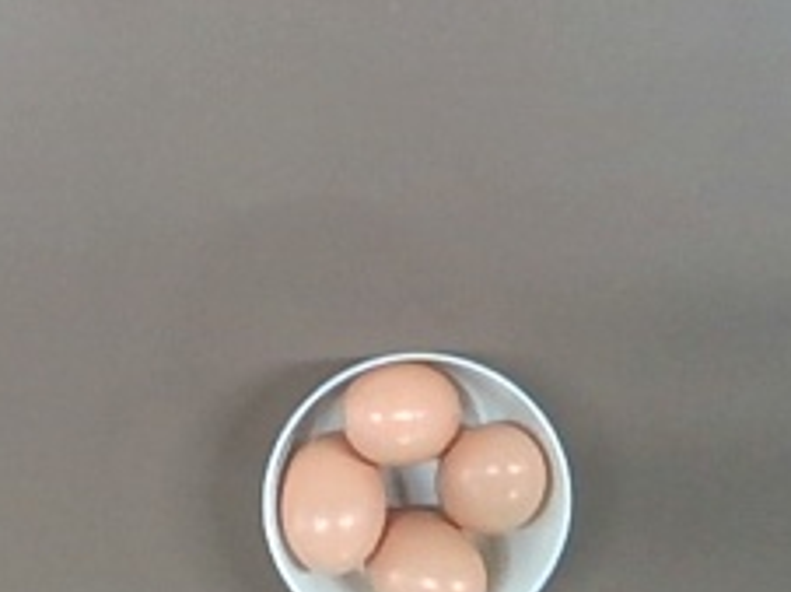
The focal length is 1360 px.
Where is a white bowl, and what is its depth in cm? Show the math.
Position in the image: (523, 562)
Endpoints: (264, 502), (572, 502)
Span in pixels = 572 - 264 = 308 px
Physical span ≈ 12.2 cm
Depth = focal length · physical span / span in pixels = 1360 · 12.2 / 308 = 53.9 cm
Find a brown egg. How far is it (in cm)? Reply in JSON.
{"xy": [428, 572], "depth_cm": 51.8}
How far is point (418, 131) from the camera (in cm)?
55.7
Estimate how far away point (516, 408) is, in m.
0.547
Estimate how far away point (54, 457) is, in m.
0.570
